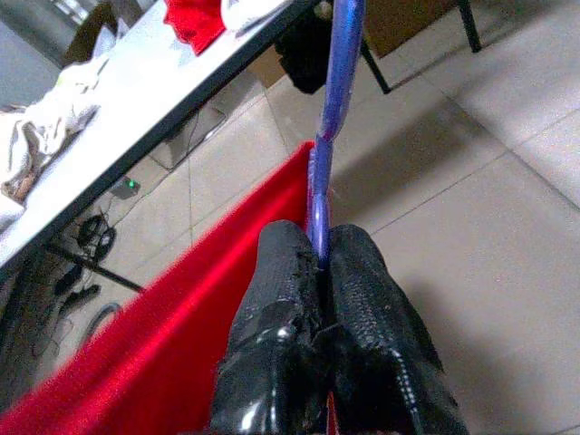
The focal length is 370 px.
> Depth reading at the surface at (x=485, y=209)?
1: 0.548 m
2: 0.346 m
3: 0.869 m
3
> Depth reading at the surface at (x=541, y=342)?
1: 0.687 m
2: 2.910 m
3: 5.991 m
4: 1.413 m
1
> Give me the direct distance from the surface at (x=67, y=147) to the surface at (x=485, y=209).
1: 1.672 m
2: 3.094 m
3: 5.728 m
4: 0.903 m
4
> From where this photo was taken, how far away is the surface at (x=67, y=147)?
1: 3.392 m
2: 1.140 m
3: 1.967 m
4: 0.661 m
4
